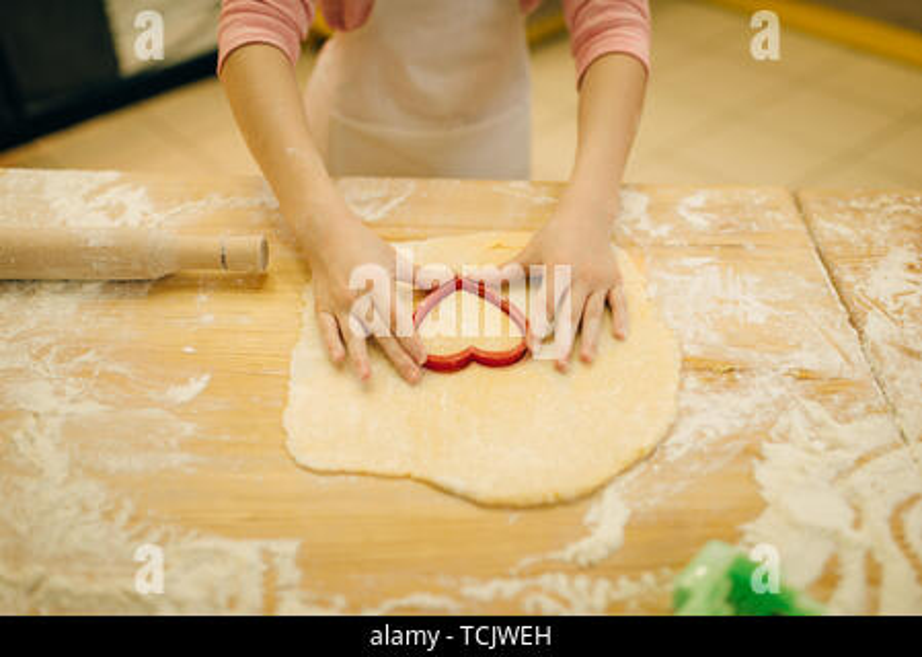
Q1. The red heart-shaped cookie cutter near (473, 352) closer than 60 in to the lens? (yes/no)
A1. Yes

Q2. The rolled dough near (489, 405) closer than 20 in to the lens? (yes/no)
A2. No

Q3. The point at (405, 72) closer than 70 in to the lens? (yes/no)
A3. Yes

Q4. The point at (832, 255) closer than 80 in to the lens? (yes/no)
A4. Yes

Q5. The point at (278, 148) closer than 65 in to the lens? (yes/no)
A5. Yes

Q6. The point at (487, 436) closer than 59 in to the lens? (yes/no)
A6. Yes

